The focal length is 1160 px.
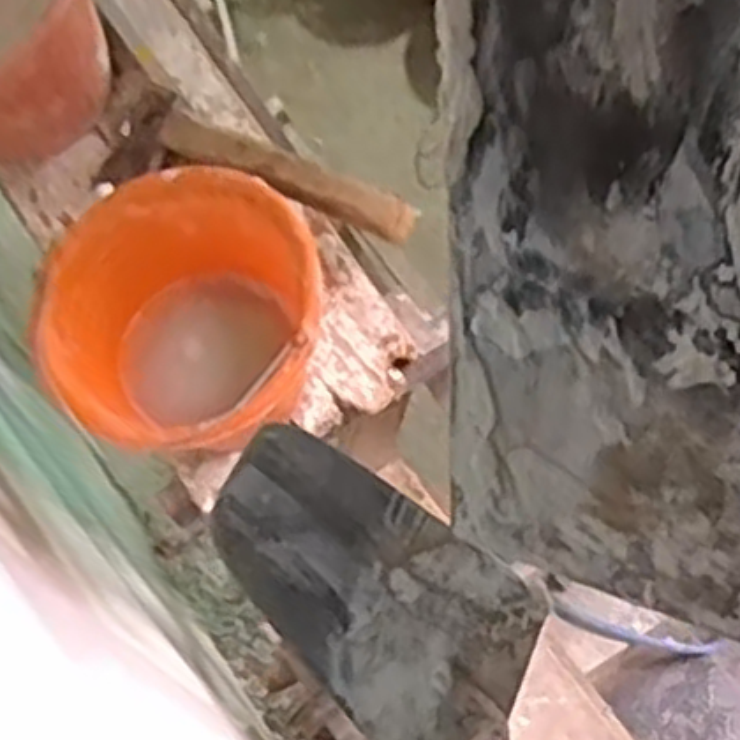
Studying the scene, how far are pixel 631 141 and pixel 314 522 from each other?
19.7 centimetres

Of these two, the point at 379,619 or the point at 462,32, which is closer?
the point at 462,32

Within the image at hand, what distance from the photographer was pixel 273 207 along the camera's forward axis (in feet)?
3.45

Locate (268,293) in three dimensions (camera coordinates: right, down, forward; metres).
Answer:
(-0.094, -0.070, 1.154)

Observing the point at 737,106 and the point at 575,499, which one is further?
the point at 575,499

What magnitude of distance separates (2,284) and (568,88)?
2527 millimetres

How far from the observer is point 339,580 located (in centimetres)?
43.1

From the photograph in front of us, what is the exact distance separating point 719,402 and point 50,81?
98.0 cm

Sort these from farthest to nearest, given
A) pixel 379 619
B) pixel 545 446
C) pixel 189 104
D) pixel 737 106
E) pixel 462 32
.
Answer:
pixel 189 104 > pixel 379 619 > pixel 545 446 > pixel 462 32 > pixel 737 106

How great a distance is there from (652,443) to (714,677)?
6.903 feet

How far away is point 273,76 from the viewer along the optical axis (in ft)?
9.14

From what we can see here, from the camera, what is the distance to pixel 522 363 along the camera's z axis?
0.35 metres

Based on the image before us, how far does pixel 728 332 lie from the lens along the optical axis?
30.7cm

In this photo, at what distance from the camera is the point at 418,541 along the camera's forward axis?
41.3 cm

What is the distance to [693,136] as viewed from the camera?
28.9 cm

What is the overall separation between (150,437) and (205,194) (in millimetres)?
248

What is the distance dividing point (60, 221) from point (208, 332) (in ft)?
0.81

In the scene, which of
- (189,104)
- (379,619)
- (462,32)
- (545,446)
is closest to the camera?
(462,32)

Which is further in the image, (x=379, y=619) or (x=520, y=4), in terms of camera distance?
(x=379, y=619)

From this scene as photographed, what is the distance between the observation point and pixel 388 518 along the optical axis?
0.42 m

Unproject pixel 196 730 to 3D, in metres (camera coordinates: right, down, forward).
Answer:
(-0.196, 0.406, 1.291)

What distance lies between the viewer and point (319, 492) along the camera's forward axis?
0.43 m

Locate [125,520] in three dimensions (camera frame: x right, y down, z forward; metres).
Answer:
(-0.397, 0.251, 1.944)
